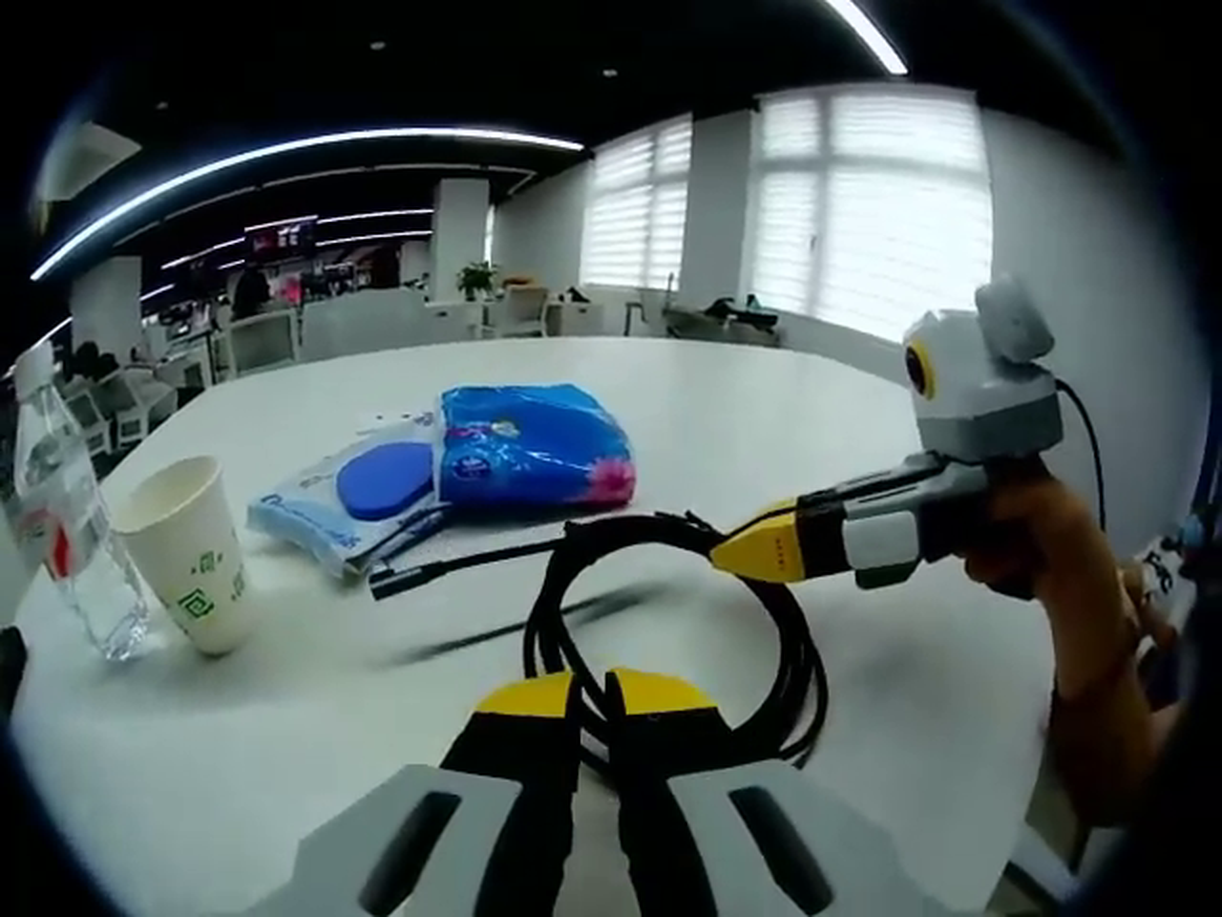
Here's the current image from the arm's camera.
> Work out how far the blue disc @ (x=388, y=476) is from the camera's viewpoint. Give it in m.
0.266 m.
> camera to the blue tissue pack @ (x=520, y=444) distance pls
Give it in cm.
25.7 cm.
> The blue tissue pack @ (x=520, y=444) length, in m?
0.125 m.
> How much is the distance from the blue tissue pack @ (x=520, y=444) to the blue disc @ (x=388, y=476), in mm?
106 mm.
